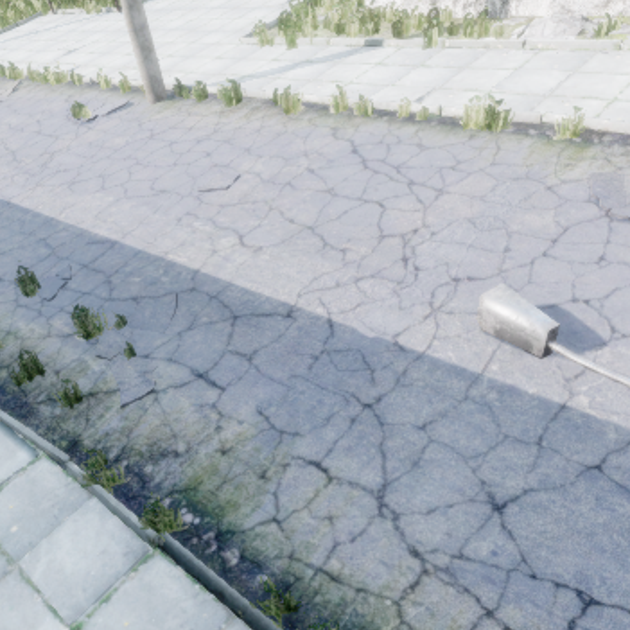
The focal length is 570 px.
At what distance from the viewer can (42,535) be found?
500cm

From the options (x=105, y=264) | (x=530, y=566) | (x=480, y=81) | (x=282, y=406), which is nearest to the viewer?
(x=530, y=566)

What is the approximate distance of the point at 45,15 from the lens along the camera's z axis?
2668 cm

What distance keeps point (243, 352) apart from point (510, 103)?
7.18 m

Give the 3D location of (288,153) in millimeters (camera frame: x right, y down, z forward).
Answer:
(-591, -2831, 11143)

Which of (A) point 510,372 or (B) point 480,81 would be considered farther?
(B) point 480,81

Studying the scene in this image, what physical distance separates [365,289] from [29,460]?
14.9ft

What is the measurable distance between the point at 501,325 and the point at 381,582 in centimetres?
313

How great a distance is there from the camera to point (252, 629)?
4.14 meters

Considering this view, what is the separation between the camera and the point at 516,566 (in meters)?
4.52

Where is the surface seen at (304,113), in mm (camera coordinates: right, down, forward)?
(-347, -3896, 12493)

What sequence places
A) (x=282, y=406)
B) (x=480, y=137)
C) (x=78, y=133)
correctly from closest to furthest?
(x=282, y=406), (x=480, y=137), (x=78, y=133)

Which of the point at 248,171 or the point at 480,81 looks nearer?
the point at 248,171

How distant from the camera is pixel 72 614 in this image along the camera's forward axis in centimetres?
432

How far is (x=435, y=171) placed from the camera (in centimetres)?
979

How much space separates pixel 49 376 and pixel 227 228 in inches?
146

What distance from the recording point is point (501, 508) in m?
4.93

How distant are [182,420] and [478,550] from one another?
319 cm

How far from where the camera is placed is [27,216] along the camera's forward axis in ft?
35.3

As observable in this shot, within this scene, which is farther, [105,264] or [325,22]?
[325,22]

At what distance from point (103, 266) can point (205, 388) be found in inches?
142

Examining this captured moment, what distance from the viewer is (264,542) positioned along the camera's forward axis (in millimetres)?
4798

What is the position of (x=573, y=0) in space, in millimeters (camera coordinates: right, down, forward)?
(5009, -6151, 14093)
